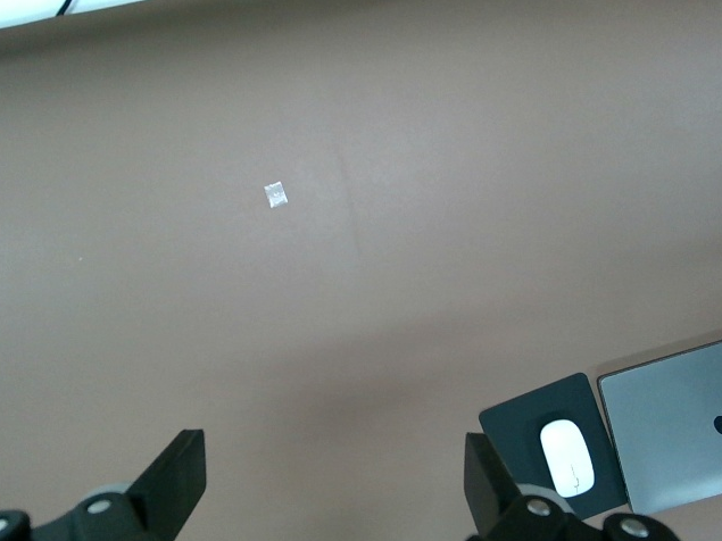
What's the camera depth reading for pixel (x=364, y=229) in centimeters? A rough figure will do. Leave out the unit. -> 59
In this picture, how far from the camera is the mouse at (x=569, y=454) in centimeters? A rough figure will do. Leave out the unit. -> 60
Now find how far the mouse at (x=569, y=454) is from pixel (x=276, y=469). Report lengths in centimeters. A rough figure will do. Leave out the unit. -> 41
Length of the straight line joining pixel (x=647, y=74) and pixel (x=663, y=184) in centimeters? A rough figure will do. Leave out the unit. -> 15
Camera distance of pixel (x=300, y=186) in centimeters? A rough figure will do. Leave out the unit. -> 59
